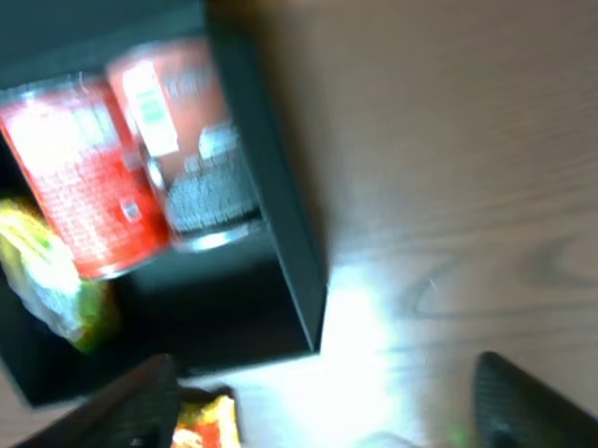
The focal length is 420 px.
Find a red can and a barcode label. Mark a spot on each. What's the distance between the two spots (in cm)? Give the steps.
Red can: pixel (59, 120), depth ≈ 21.6 cm
Barcode label: pixel (139, 82), depth ≈ 20.5 cm
Gap across the image ≈ 4.9 cm
Depth gap = 21.6 − 20.5 = 1.1 cm
Straight-line distance = √(gap across the image² + depth gap²) = √(4.9² + 1.1²) = 5.0 cm
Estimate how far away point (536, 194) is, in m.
0.28
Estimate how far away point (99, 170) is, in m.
0.23
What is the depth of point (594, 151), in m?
0.27
